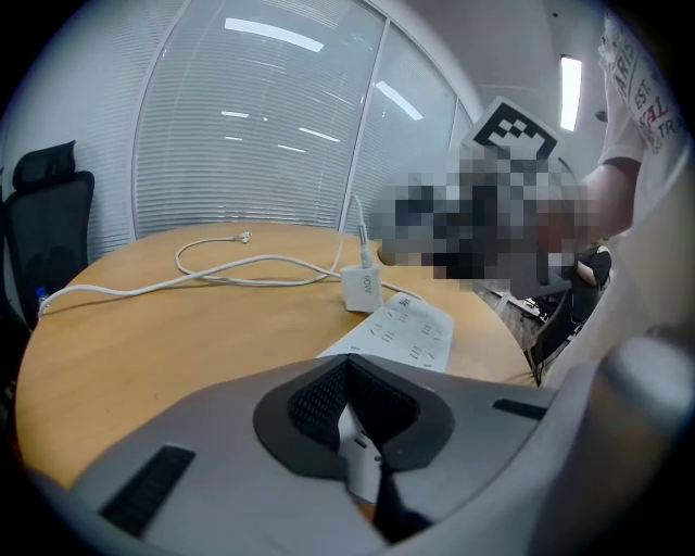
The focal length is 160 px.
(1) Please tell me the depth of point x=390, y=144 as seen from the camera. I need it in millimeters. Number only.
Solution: 888
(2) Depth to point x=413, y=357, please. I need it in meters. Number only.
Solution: 0.13
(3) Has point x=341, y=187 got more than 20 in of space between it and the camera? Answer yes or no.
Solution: Yes.
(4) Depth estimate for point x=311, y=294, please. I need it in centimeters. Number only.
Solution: 23
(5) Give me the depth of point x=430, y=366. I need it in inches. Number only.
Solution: 5
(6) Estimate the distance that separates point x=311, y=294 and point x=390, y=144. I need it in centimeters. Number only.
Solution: 115
